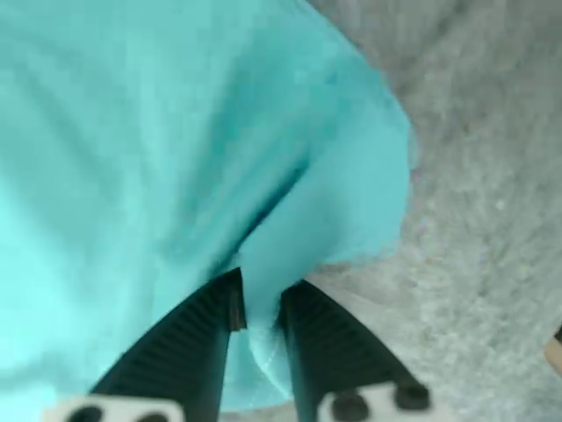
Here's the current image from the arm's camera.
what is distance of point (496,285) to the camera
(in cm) It's roughly 13 cm from the lens.
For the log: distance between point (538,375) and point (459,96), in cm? Roughly 13 cm in a straight line.
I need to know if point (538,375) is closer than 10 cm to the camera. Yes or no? No
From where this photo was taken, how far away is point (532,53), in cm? It's roughly 9 cm from the lens.
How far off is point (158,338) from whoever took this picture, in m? The camera is 0.10 m from point (158,338).
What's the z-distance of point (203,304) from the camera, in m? I'd say 0.11 m.
